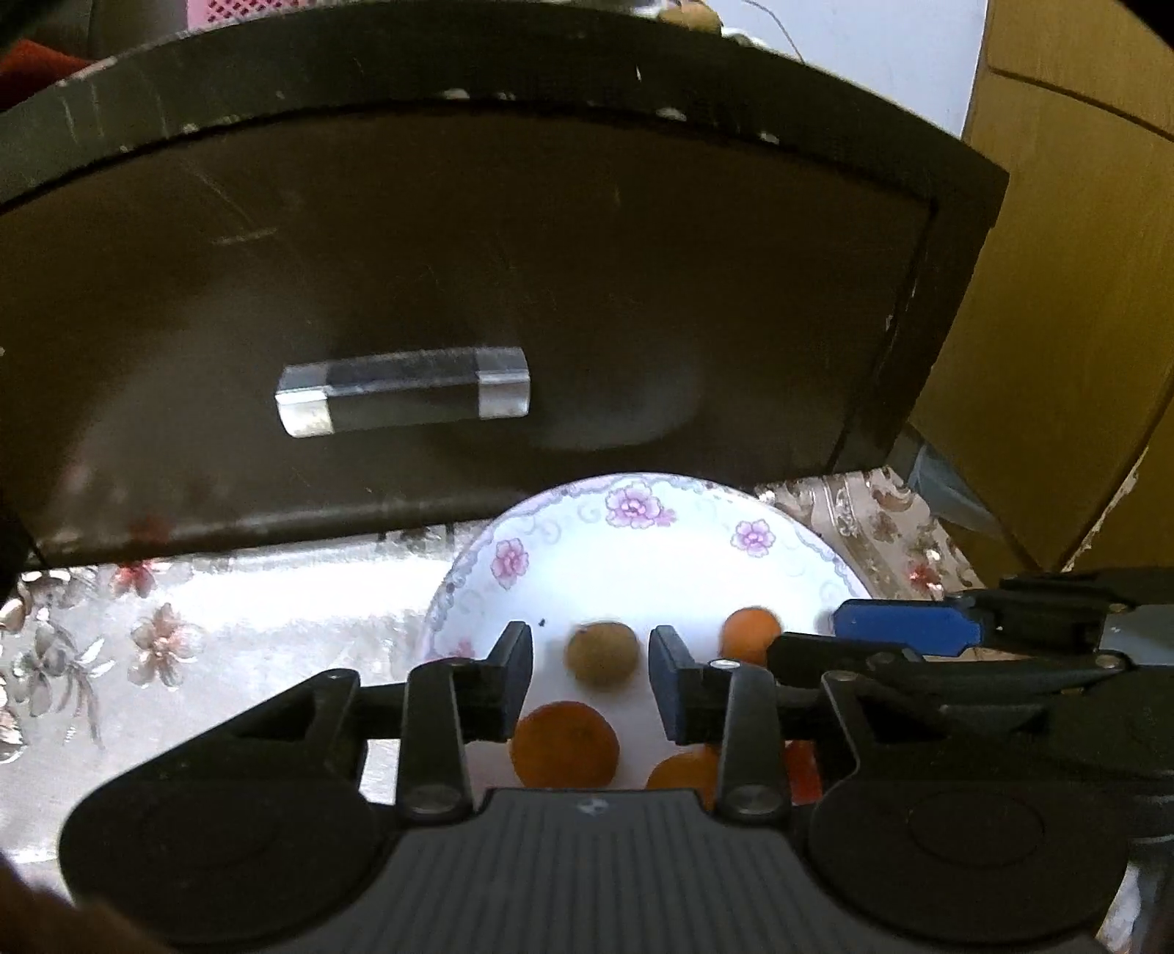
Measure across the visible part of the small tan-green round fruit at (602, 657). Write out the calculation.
Physical size: about 2.5 cm
Opposite edges: (602, 621), (602, 688)
Size in the image = 688 - 621 = 67 px
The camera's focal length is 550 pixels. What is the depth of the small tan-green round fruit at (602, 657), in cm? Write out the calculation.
Distance from the camera = focal length * physical size / size in the image = 550 * 2.5 / 67 = 20.5 cm
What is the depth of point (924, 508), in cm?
30.5
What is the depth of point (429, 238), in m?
0.16
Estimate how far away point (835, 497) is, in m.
0.29
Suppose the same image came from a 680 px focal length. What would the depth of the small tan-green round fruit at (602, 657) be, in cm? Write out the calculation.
Distance from the camera = focal length * physical size / size in the image = 680 * 2.5 / 67 = 25.4 cm
